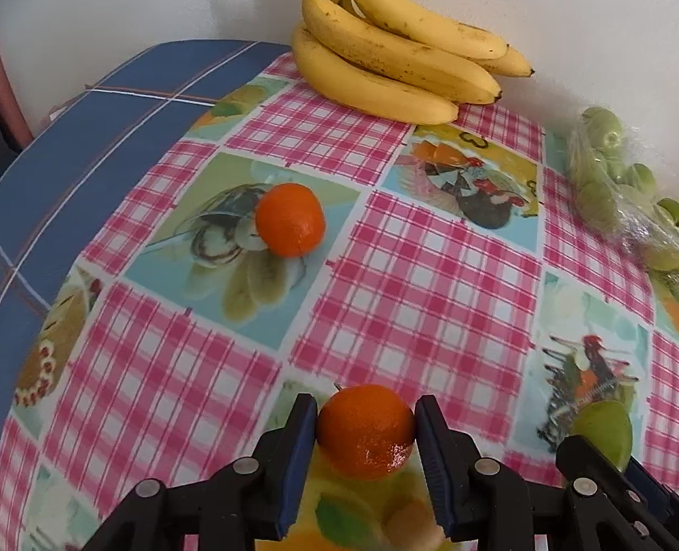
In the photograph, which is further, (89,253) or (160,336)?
(89,253)

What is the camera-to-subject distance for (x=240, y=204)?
20.8cm

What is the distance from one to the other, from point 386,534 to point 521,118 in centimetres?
38.2

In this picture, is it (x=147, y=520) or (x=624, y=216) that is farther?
(x=624, y=216)

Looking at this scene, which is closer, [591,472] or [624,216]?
[591,472]

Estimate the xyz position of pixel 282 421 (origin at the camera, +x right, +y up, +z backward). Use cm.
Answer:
(-2.8, -6.8, -14.6)

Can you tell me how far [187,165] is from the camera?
0.226m

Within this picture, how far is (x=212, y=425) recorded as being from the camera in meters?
0.143

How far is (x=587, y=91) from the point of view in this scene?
23.5 centimetres

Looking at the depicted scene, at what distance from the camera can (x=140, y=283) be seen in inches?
6.98

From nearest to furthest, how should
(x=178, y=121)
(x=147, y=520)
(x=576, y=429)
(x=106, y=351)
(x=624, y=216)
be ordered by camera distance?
(x=147, y=520) → (x=576, y=429) → (x=106, y=351) → (x=624, y=216) → (x=178, y=121)

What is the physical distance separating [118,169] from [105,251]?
0.291 feet

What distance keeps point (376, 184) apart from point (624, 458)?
21.7 cm

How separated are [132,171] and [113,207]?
1.51 inches

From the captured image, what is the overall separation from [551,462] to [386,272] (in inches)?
5.77

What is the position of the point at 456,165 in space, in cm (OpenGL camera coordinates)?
(8.8, 8.7, -23.8)

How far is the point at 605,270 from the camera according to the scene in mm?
199

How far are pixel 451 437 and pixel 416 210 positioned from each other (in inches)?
6.04

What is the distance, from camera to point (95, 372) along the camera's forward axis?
0.150m

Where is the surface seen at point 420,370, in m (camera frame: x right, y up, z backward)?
(0.041, -0.048, -0.162)

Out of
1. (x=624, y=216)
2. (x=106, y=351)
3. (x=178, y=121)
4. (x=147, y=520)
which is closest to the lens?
(x=147, y=520)

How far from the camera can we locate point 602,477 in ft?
0.266

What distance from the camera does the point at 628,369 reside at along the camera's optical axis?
0.532 ft
